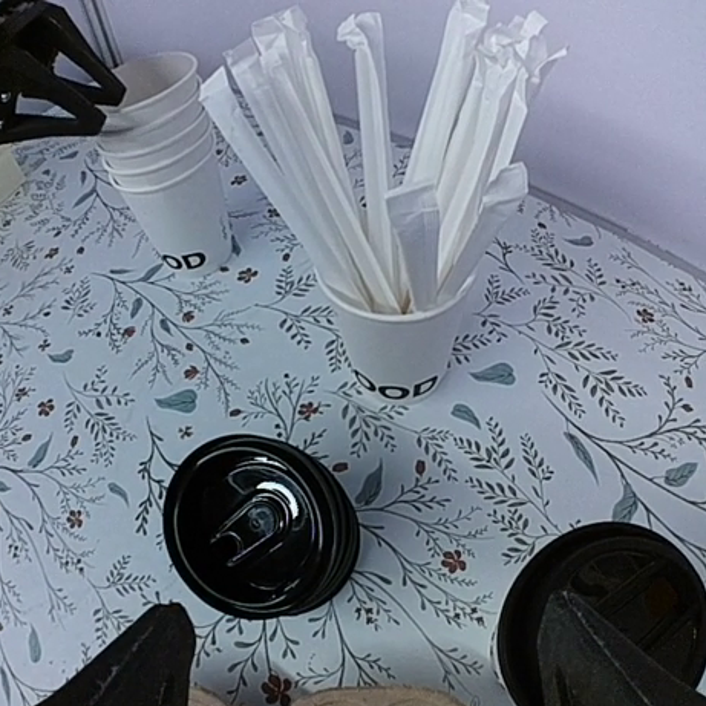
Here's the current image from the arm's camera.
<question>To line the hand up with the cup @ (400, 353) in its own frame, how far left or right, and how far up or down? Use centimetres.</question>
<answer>Shift 2.4 centimetres right and 2.7 centimetres down.</answer>
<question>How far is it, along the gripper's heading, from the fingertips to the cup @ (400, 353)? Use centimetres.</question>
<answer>Approximately 19.5 centimetres.</answer>
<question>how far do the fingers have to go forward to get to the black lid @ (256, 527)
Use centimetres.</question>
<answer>About 12.6 centimetres, forward only.</answer>
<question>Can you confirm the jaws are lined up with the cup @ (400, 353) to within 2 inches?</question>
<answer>Yes</answer>
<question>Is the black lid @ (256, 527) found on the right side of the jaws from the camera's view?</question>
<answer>No</answer>
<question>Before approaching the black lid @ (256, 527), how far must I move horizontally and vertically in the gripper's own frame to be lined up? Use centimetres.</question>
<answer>Move 5.0 centimetres left and 9.0 centimetres down.</answer>
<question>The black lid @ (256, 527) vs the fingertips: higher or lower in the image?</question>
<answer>The black lid @ (256, 527) is higher in the image.</answer>
